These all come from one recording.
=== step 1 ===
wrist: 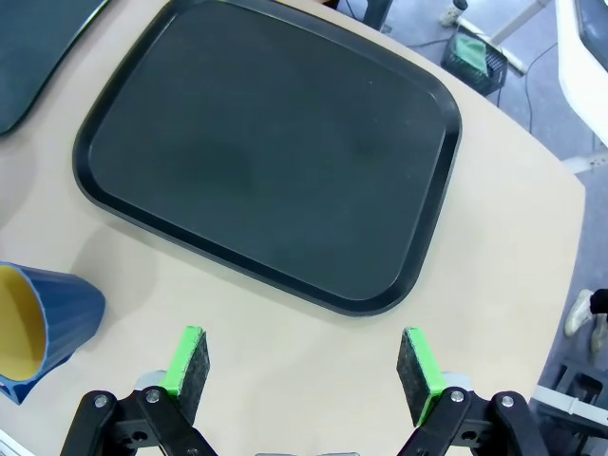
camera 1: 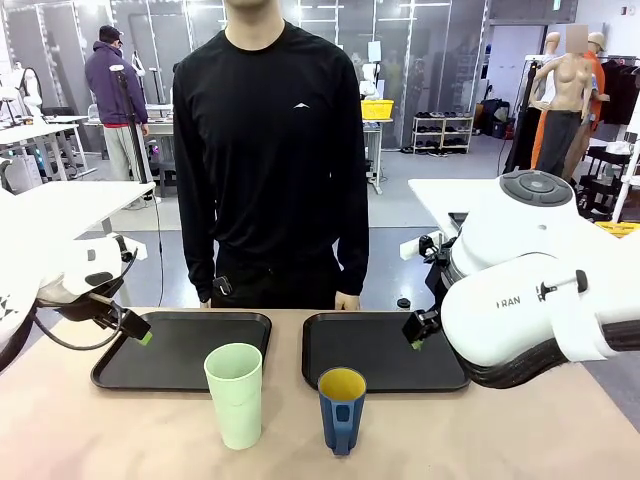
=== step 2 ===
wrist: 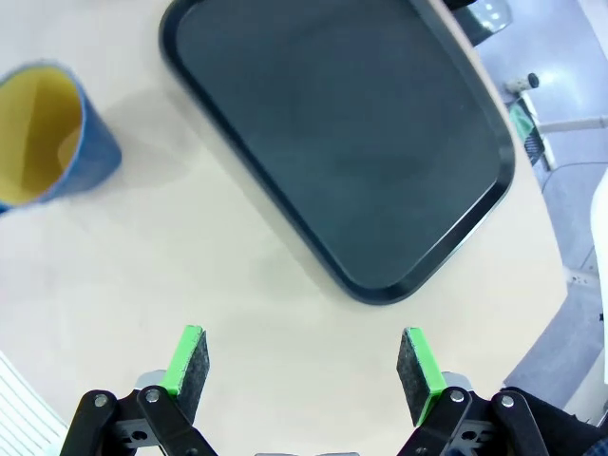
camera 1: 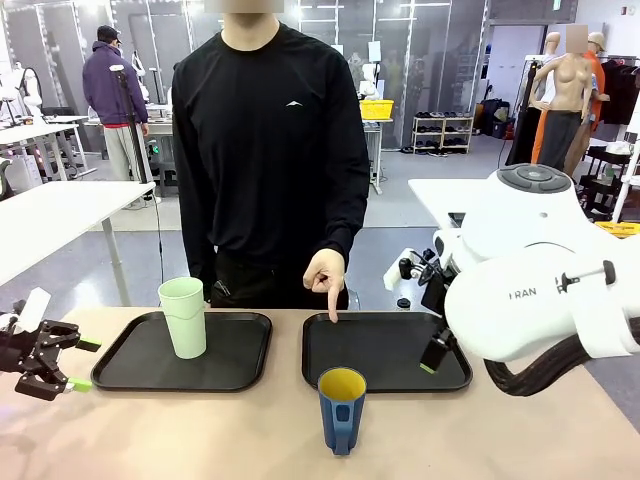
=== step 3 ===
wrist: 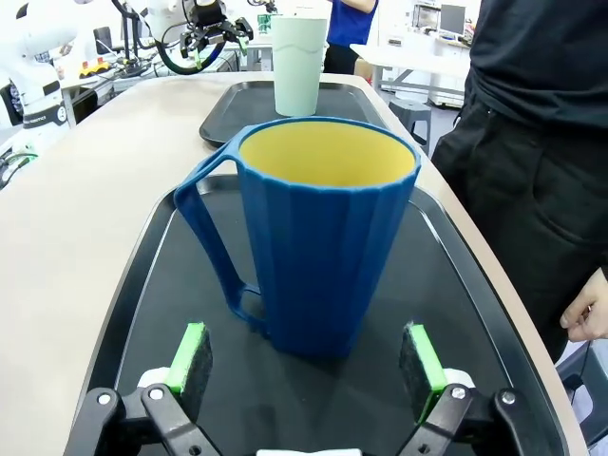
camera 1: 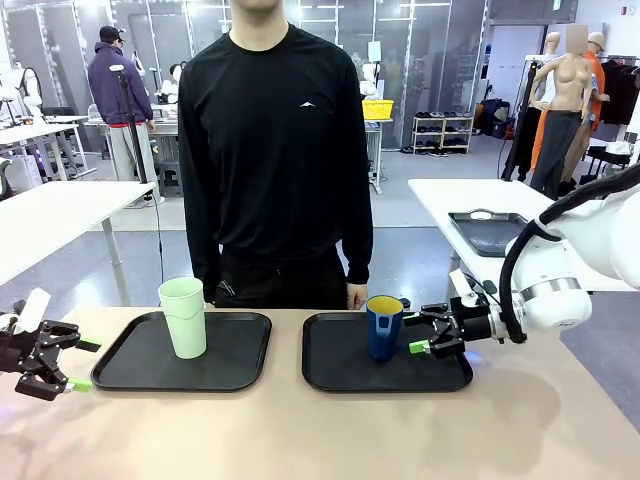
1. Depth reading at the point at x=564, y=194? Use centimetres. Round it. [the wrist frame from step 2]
167 centimeters
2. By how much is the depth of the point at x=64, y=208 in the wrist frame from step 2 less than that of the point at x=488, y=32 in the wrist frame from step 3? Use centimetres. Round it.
11 centimeters
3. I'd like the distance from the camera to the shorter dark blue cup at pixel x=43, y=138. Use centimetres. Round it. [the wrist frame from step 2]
19 centimeters
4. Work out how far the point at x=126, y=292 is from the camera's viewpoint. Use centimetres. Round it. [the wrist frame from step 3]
22 centimeters
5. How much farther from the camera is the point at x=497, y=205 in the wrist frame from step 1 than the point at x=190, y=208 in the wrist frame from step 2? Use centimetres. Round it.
8 centimeters
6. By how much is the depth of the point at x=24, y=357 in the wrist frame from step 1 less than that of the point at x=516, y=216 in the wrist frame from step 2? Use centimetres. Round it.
19 centimeters
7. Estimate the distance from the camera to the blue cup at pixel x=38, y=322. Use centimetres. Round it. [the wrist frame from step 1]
23 centimeters
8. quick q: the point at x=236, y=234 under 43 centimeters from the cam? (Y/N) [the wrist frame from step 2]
Y
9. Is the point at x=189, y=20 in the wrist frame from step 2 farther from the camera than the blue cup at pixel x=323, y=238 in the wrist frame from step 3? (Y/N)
Y
